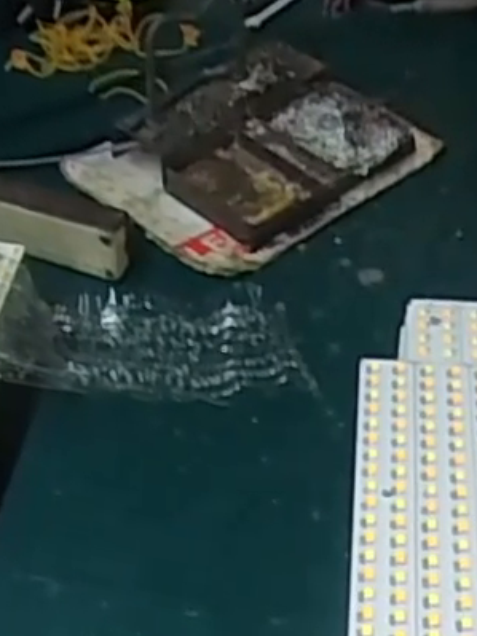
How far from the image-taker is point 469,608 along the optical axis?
269 mm

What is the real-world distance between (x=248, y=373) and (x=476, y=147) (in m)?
0.200

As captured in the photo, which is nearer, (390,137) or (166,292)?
(166,292)

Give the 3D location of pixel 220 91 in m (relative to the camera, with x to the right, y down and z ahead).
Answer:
(-0.010, -0.111, 0.491)

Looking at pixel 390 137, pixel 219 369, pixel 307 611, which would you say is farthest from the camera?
pixel 390 137

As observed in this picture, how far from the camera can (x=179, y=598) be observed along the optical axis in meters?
0.307

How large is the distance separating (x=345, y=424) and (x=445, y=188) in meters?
0.165

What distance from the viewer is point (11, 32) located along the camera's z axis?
56.6 centimetres

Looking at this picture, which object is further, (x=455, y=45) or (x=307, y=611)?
(x=455, y=45)

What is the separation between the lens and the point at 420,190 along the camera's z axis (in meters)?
0.480

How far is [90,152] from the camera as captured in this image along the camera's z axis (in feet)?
1.597

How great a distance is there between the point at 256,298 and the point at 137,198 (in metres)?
0.093

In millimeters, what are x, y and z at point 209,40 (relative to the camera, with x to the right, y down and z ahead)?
(-17, -153, 555)

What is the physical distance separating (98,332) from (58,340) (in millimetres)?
20

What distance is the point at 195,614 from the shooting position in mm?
304

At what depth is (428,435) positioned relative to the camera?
12.44 inches

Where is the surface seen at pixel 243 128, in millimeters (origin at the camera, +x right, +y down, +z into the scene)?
(1, -91, 483)

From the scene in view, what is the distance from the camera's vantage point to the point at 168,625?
11.81 inches

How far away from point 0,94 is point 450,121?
241 mm

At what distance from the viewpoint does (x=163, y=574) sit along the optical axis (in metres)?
0.313

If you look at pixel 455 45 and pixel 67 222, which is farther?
pixel 455 45

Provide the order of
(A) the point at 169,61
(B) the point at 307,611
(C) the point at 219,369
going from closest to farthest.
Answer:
(B) the point at 307,611, (C) the point at 219,369, (A) the point at 169,61

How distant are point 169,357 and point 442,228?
15.3 cm
